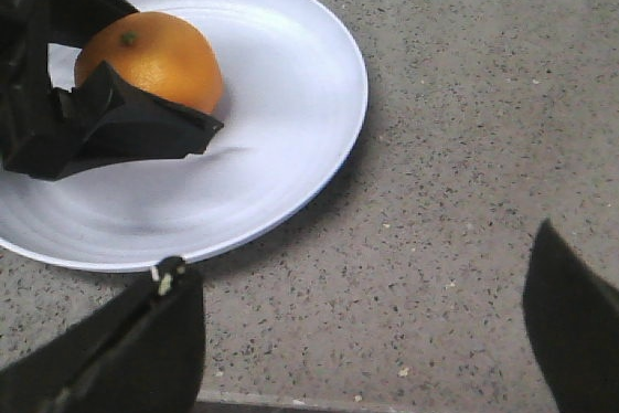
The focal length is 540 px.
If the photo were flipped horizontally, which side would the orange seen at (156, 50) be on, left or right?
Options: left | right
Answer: right
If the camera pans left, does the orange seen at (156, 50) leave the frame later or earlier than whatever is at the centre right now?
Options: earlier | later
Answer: later
